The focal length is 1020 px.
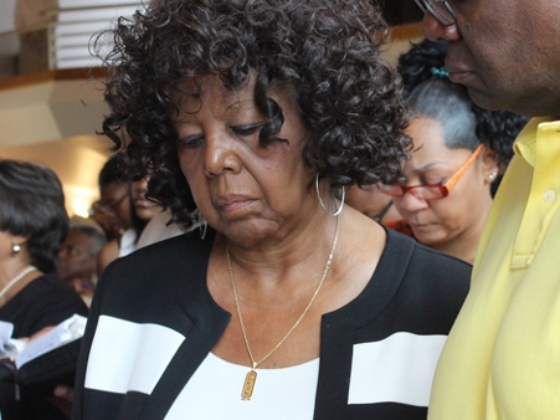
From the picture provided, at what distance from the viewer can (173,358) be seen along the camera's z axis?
192 centimetres

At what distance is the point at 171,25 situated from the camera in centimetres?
198

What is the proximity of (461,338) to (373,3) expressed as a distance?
1061 mm

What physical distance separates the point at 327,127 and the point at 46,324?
68.7 inches

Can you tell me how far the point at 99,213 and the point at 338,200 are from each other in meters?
5.45

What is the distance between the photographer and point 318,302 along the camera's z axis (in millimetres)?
1966

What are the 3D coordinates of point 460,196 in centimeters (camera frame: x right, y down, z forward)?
(53, -4, 295)

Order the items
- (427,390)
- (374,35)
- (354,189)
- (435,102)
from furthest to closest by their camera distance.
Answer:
(354,189)
(435,102)
(374,35)
(427,390)

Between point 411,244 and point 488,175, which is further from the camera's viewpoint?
point 488,175

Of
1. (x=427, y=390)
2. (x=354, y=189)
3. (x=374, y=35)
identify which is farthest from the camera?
(x=354, y=189)

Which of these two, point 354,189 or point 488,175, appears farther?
point 354,189

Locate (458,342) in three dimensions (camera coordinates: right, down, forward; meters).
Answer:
(0.23, 0.17, 1.32)

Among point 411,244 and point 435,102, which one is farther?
point 435,102

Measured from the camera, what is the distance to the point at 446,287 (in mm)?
1927

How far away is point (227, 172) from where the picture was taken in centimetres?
188

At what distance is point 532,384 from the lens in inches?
41.9

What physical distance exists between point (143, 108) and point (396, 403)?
778 millimetres

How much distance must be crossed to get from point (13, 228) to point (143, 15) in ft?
5.85

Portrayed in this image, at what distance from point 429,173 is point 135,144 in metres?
1.09

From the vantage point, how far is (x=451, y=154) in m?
2.97

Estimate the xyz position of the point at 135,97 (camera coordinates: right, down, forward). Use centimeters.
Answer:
(-29, -23, 207)

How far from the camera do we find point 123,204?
18.2ft

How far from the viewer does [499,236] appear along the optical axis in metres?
1.41
